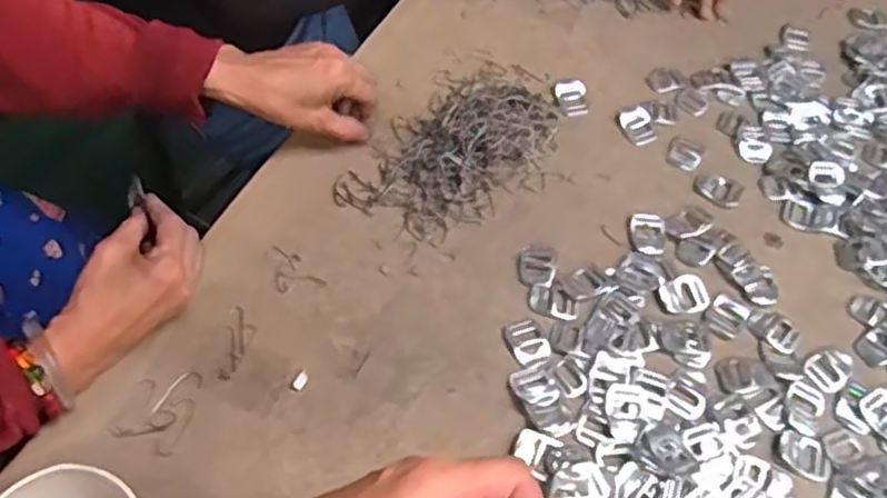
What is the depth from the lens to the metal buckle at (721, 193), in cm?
67.8
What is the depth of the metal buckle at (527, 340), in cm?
58.1
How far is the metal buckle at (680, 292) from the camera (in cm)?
61.6
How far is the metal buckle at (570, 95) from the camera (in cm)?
73.1
